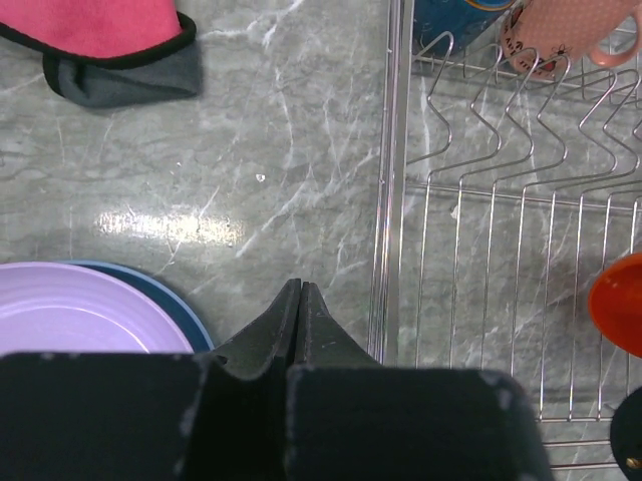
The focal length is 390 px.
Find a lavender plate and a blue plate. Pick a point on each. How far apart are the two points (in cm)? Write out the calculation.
Lavender plate: at (63, 308), depth ≈ 24.7 cm
Blue plate: at (193, 326), depth ≈ 27.8 cm
Difference across the image ≈ 7.5 cm
Depth difference = 27.8 - 24.7 = 3.1 cm
Straight-line distance = sqrt(difference across the image^2 + depth difference^2) = sqrt(7.5^2 + 3.1^2) = 8.1 cm
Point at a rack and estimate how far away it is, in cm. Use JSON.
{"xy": [512, 177], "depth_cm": 36.7}
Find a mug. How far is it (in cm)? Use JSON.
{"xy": [556, 27], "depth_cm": 28.5}
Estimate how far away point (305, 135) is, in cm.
32.9
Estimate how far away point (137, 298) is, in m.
0.24
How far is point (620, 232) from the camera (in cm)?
39.0
